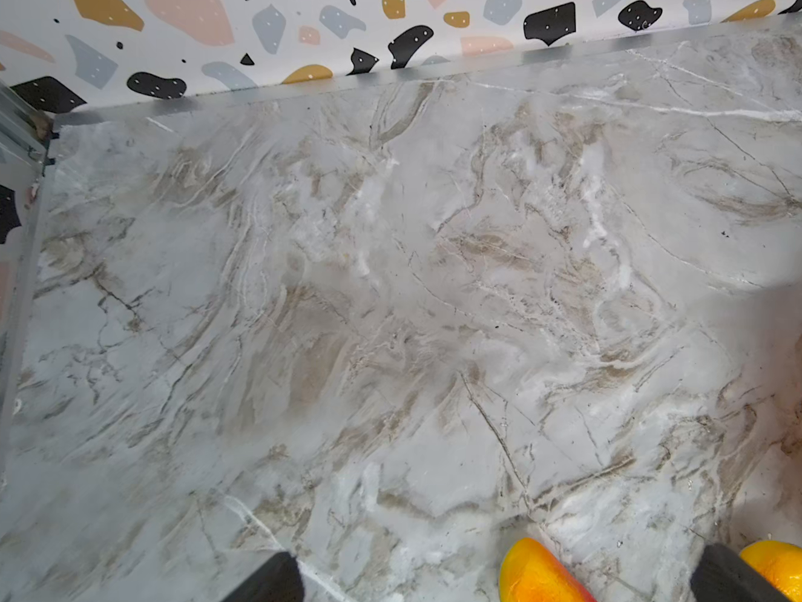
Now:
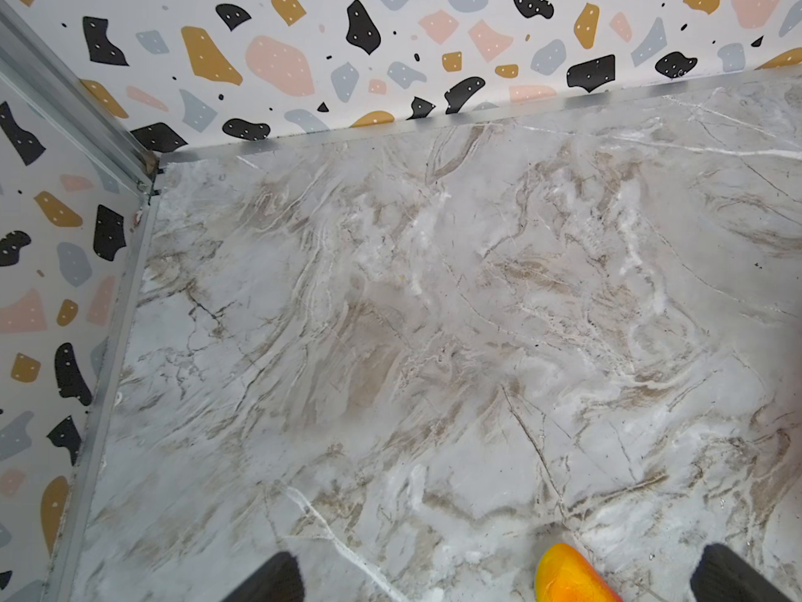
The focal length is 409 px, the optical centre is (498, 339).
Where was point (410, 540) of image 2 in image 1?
[364, 545]
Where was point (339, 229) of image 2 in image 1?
[273, 202]
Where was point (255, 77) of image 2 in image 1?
[159, 21]
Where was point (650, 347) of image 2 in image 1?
[616, 324]
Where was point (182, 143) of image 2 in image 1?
[79, 101]
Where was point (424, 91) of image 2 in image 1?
[364, 42]
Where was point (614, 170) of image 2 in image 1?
[576, 132]
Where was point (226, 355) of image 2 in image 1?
[146, 351]
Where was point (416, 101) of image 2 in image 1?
[356, 53]
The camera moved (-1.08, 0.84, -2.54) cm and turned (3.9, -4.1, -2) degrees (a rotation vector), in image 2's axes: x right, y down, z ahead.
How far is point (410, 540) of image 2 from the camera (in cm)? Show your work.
Same point in image 1: (364, 545)
Lens distortion: small, but non-square pixels can throw off triangulation
Depth by eye: about 29.5 cm
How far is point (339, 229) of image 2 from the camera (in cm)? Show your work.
Same point in image 1: (273, 202)
Lens distortion: small, but non-square pixels can throw off triangulation
Depth by eye: about 40.4 cm
